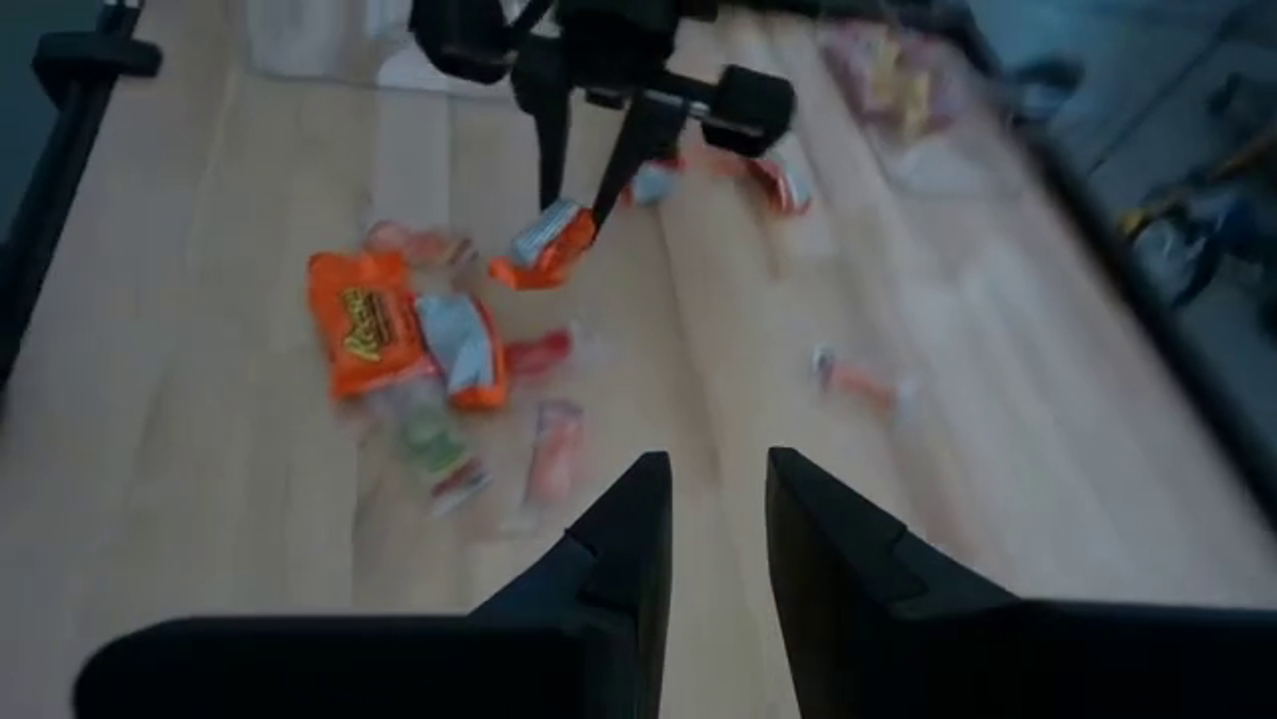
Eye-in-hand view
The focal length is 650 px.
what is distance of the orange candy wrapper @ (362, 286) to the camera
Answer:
0.347 metres
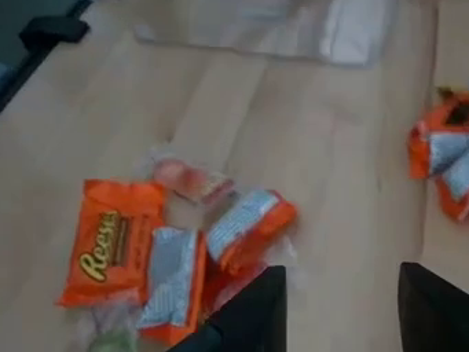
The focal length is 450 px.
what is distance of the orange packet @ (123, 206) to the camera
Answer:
0.280 metres
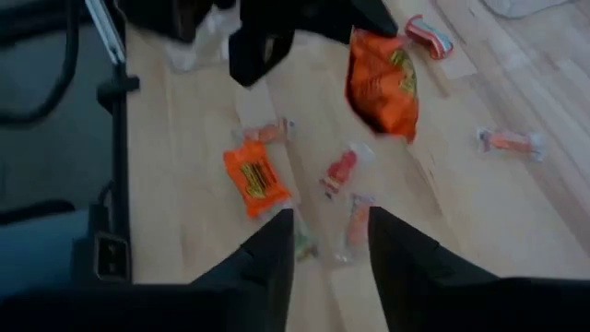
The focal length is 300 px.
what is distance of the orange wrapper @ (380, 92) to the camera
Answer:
0.148 metres
